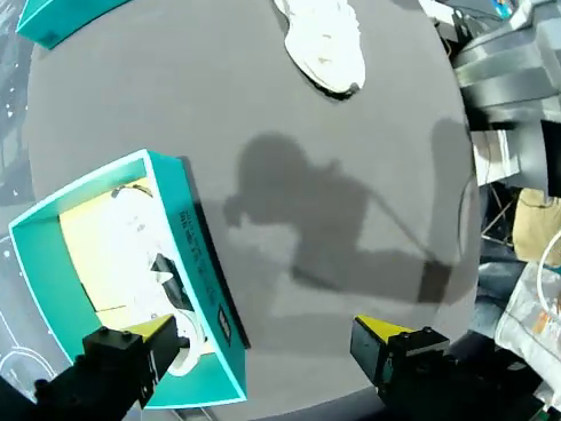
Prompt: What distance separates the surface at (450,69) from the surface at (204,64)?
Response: Looks like 54.0cm.

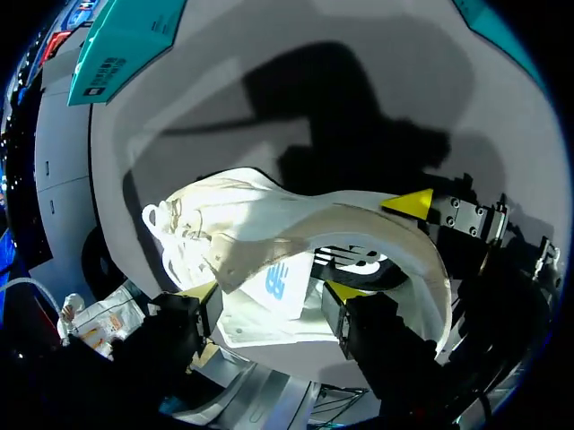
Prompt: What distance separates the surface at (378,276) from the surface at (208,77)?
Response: Looks like 26.6cm.

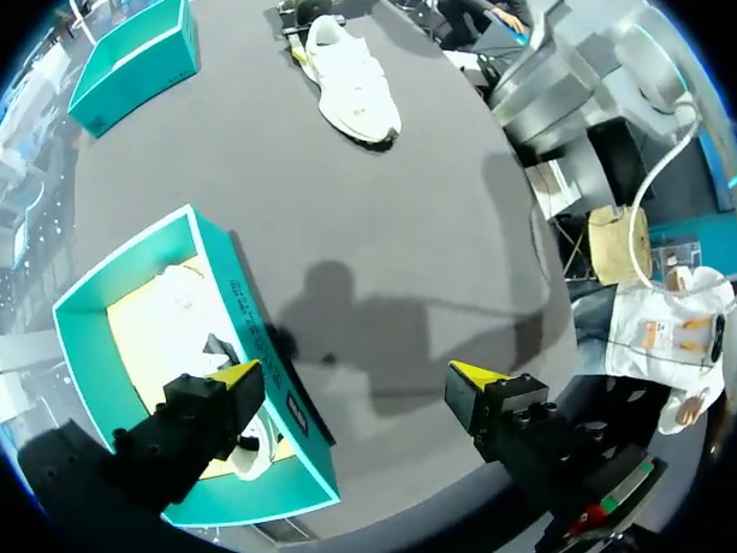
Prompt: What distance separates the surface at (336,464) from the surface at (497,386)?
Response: Looks like 40.9cm.

